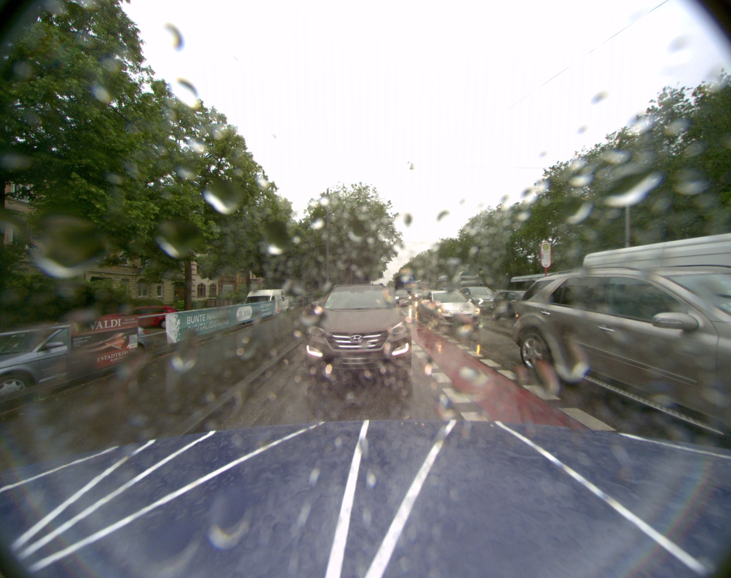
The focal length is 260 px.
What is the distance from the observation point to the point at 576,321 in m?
3.59

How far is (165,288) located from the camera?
3442 cm

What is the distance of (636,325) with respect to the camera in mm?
2858

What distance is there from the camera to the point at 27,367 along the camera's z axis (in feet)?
16.1

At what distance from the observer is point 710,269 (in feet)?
14.9

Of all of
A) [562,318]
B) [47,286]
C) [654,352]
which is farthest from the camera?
[47,286]

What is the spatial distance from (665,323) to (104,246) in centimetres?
1444

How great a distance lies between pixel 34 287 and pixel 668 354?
25.1m

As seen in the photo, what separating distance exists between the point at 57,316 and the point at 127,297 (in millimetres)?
4771

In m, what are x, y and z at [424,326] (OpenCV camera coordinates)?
(2.47, 1.51, 11.11)

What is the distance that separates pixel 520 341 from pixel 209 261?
109 feet

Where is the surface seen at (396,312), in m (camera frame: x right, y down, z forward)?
(0.60, 0.41, 5.13)

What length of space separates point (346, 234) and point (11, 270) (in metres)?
26.9

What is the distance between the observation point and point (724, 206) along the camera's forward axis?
69.0ft

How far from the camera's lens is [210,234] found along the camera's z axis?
41.7ft

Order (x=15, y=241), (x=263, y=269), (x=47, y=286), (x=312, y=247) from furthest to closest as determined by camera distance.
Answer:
(x=312, y=247) > (x=263, y=269) > (x=47, y=286) > (x=15, y=241)

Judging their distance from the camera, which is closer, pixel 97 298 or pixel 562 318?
pixel 562 318

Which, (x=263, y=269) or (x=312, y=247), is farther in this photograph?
(x=312, y=247)

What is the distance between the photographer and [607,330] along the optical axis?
3.05 m

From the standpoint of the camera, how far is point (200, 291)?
41.4 meters

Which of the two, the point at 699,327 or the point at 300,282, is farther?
the point at 300,282

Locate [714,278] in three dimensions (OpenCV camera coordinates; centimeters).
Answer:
(604, -24, 446)

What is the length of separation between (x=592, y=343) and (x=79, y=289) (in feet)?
86.6
